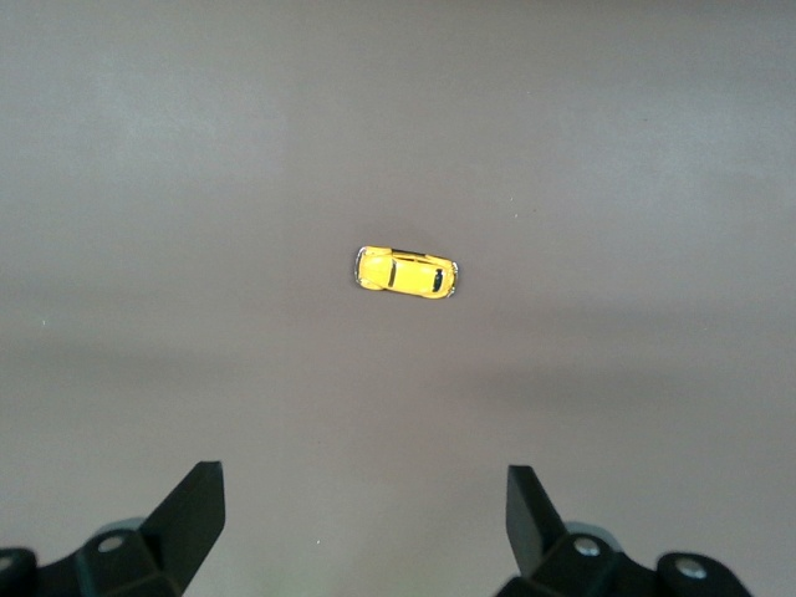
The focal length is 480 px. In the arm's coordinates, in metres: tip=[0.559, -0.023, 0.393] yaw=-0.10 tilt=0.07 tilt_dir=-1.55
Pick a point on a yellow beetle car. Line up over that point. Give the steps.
Yellow beetle car: at (382, 268)
Spot straight below the gripper: (385, 288)
Offset right in the image ≈ -0.003 m
Offset up in the image ≈ 0.028 m
Image right, in the arm's axes = (cos(yaw), sin(yaw)) = (cos(-0.10), sin(-0.10)) = (0.995, -0.100)
Image up, in the arm's axes = (-sin(yaw), cos(yaw)) = (0.100, 0.995)
Move = offset right · image right + offset up · image up = -0.003 · (0.995, -0.100) + 0.028 · (0.100, 0.995) = (0.000, 0.028) m
New position = tip + move = (0.559, -0.023) + (0.000, 0.028) = (0.559, 0.005) m
Length of the move = √(0.000² + 0.028²) = 0.028 m
Lined up before the move (within 0.02 m)? 0.028 ≥ 0.02, so no
